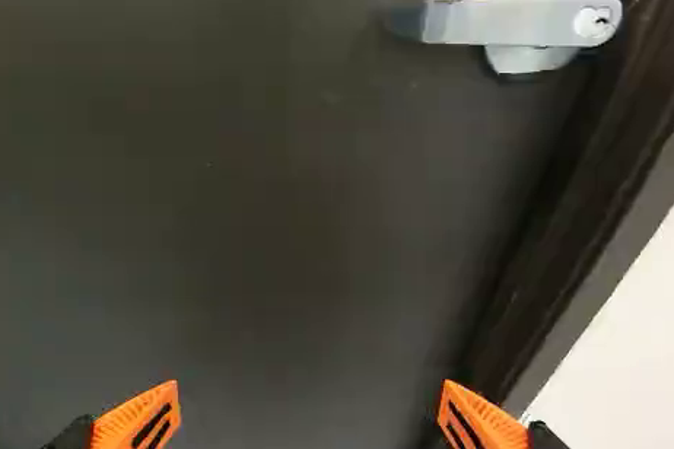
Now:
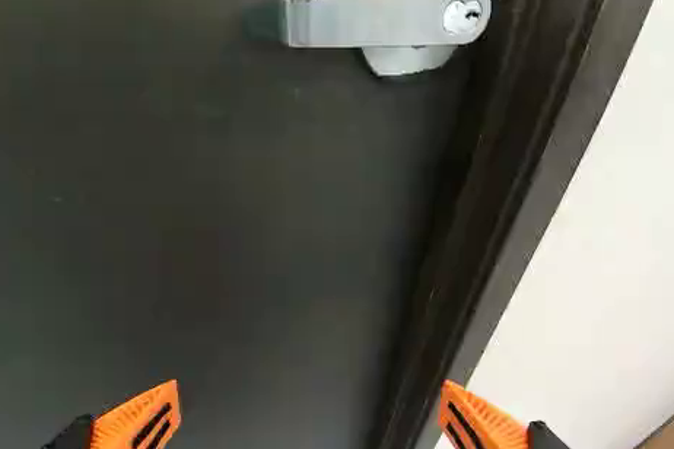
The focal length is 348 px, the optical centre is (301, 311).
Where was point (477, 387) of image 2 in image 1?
[549, 399]
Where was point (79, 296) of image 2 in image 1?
[193, 254]
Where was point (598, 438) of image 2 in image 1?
out of view
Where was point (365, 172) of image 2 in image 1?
[466, 165]
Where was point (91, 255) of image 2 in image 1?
[210, 219]
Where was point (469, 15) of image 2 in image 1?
[598, 21]
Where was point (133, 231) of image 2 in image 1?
[248, 201]
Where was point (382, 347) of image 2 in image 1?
[453, 344]
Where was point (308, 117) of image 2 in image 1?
[421, 108]
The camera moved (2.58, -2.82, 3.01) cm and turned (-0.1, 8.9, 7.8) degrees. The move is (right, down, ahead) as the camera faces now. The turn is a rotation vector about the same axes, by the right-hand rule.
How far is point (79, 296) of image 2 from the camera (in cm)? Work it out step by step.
Same point in image 1: (193, 254)
Lens distortion: small
Without the rotation = (193, 254) rotated by (0.1, -8.9, -7.8) degrees = (123, 270)
Parallax in x = 123 − 79 = 44 px
Pixels from centre = 123 − 301 = -178 px
Depth = (focal length × move right − pixels from centre × move ahead) ÷ parallax = (348 × 2.58 − (-178) × 3.01) ÷ 44 = (897.84 − (-535.78)) ÷ 44 = 1433.62 ÷ 44 = 32.6 cm
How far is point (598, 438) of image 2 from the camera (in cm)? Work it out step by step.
Same point in image 1: out of view, so can't triangulate
Depth by eye ≈ 73.9 cm
